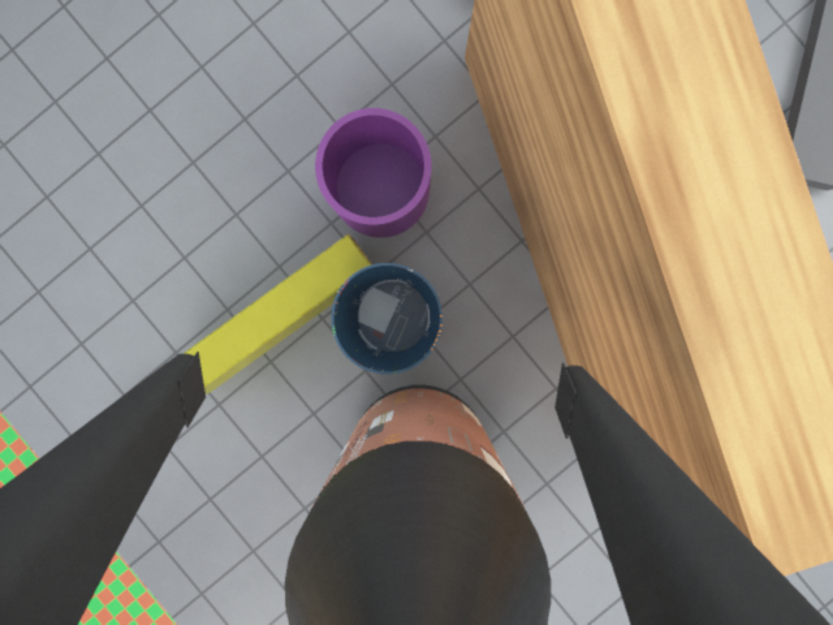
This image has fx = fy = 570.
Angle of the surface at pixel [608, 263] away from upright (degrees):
0
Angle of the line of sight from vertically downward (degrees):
1
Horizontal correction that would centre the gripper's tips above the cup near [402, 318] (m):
0.017
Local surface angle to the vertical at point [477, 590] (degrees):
28
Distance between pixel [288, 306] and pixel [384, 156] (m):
0.091
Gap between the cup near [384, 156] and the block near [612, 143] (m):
0.036
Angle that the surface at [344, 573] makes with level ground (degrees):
62
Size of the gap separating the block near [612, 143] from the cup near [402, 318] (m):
0.053
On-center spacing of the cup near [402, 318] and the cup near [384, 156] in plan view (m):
0.065
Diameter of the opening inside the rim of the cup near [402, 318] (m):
0.043
